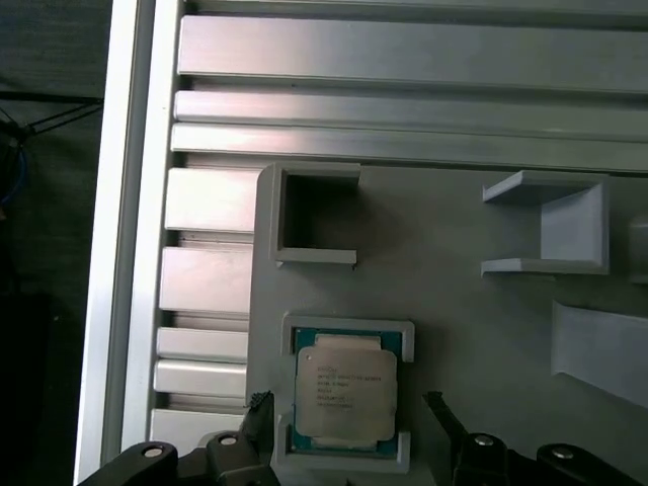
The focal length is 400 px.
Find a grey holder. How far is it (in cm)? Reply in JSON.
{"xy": [570, 201], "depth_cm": 16.5}
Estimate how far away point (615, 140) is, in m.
0.20
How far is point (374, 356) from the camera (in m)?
0.17
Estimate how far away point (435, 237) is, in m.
0.19
